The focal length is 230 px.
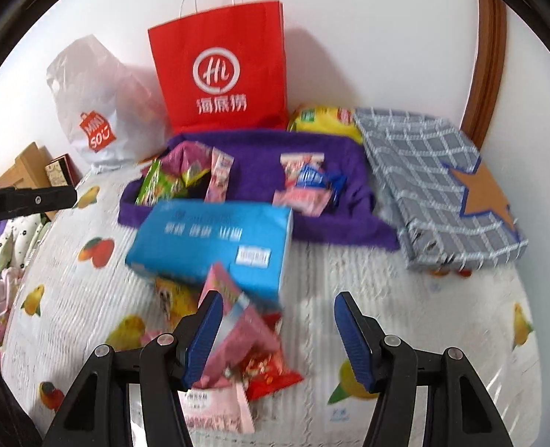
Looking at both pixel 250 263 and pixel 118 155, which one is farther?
pixel 118 155

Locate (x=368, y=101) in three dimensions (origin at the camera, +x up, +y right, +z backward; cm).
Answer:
(27.9, 20.8, -43.0)

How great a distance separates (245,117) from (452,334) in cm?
43.9

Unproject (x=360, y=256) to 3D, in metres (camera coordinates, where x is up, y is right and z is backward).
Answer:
(-0.036, 0.095, -0.241)

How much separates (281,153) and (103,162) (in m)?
0.402

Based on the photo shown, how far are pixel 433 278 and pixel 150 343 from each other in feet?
0.894

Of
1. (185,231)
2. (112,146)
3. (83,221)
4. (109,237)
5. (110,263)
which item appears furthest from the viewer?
(112,146)

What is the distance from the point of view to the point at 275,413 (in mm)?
138

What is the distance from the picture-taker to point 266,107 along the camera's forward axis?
0.355 metres

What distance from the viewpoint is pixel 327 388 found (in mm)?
151

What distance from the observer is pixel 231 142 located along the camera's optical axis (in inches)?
15.62

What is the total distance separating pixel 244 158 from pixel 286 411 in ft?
1.191

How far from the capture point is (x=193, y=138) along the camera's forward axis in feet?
1.317

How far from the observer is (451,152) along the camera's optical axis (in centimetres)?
31.7

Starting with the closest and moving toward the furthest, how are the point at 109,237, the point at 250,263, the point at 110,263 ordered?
the point at 250,263
the point at 110,263
the point at 109,237

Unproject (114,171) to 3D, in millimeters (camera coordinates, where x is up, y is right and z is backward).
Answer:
(123, -362, -411)

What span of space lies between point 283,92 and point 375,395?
0.419m

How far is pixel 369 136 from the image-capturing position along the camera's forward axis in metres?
0.310

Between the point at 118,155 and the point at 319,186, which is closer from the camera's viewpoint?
the point at 319,186

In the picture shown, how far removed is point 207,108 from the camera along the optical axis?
0.367 meters

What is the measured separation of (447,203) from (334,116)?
261 mm

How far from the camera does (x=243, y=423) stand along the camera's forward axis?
0.123 metres

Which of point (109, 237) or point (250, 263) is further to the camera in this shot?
point (109, 237)
